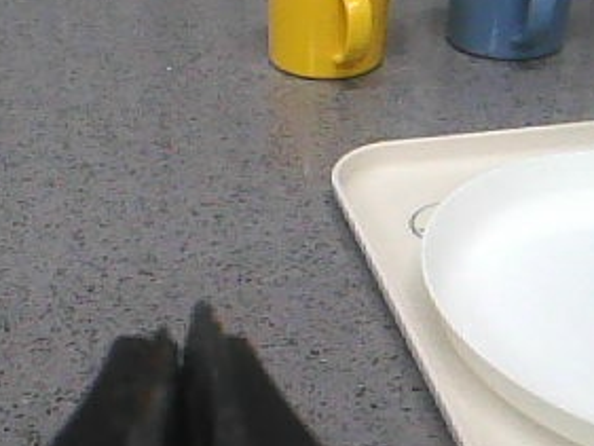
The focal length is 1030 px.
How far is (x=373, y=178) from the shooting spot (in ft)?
1.62

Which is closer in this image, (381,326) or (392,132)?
(381,326)

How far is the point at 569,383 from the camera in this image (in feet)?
1.23

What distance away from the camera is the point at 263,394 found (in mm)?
100

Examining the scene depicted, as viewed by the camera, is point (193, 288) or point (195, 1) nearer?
point (193, 288)

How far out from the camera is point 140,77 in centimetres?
59.9

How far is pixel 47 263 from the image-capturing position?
43.2 centimetres

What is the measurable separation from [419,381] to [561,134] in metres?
0.20

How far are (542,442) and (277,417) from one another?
0.27 m

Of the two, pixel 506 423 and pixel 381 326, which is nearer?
pixel 506 423

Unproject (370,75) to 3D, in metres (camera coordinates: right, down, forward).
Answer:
(0.043, -0.086, 0.606)

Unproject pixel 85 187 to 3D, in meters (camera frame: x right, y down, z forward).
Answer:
(-0.101, -0.017, 0.489)

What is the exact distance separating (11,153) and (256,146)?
12.5cm

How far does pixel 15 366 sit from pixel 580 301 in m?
0.22

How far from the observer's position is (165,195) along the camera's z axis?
1.584ft

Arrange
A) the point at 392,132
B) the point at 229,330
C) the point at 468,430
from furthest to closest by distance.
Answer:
1. the point at 392,132
2. the point at 229,330
3. the point at 468,430

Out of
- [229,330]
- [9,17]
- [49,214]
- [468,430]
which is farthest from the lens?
[9,17]

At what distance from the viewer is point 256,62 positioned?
0.62 metres

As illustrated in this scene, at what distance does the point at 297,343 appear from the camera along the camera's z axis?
1.285 feet

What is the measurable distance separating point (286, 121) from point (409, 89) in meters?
0.08

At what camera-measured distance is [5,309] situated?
1.319ft

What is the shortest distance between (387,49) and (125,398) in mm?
561

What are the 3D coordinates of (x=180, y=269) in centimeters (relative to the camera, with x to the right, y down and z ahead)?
(-4.8, 1.9, 43.0)
